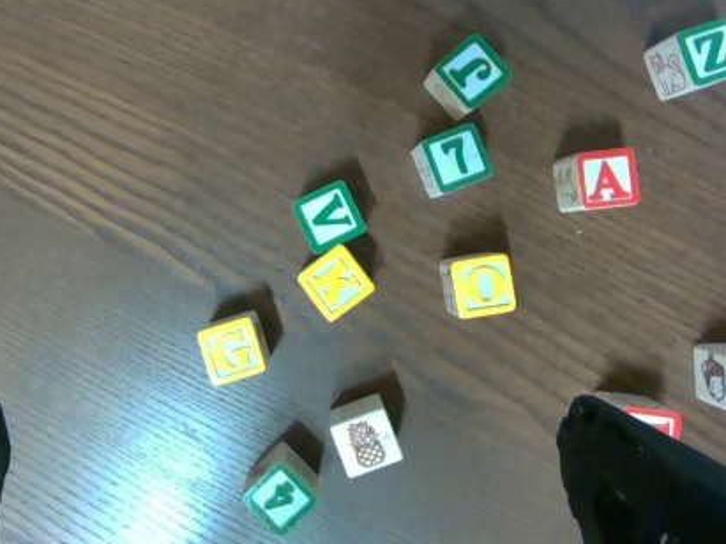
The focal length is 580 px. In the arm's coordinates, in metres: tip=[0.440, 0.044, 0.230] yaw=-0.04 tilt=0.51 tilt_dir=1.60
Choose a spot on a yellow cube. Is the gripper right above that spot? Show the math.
Yellow cube: at (338, 287)
Going straight down, the gripper lands at: (292, 306)
Error right in the picture ≈ 0.024 m
Error up in the picture ≈ 0.013 m
Picture right, in the arm's axes = (cos(yaw), sin(yaw)) = (cos(-0.04), sin(-0.04)) = (0.999, -0.040)
Picture up, in the arm's axes = (-sin(yaw), cos(yaw)) = (0.040, 0.999)
Move = error right × picture right + error up × picture up = 0.024 × (0.999, -0.040) + 0.013 × (0.040, 0.999) = (0.024, 0.012) m
Goal = tip + move = (0.440, 0.044) + (0.024, 0.012) = (0.464, 0.056) m
Distance to move = √(0.024² + 0.012²) = 0.027 m
Lined up (within 0.02 m)? 0.027 ≥ 0.02, so no
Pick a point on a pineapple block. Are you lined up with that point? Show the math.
Pineapple block: at (363, 430)
Going straight down, the gripper lands at: (292, 306)
Error right in the picture ≈ 0.037 m
Error up in the picture ≈ -0.061 m
Picture right, in the arm's axes = (cos(yaw), sin(yaw)) = (cos(-0.04), sin(-0.04)) = (0.999, -0.040)
Picture up, in the arm's axes = (-sin(yaw), cos(yaw)) = (0.040, 0.999)
Move = error right × picture right + error up × picture up = 0.037 × (0.999, -0.040) + (-0.061) × (0.040, 0.999) = (0.035, -0.062) m
Goal = tip + move = (0.440, 0.044) + (0.035, -0.062) = (0.475, -0.018) m
Distance to move = √(0.035² + (-0.062)²) = 0.071 m
Lined up (within 0.02 m)? 0.071 ≥ 0.02, so no
